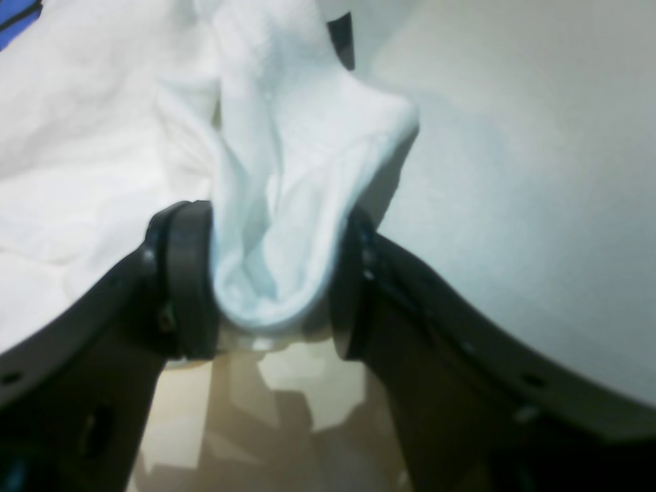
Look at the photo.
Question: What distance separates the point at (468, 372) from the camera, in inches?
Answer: 2.3 inches

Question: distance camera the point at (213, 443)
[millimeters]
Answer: 142 millimeters

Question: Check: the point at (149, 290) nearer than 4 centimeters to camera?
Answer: no

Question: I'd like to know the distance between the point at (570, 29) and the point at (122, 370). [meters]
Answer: 0.153 meters

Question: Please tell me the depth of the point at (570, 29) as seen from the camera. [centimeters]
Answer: 12.0 centimeters

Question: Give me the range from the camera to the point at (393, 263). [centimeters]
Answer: 8.5 centimeters

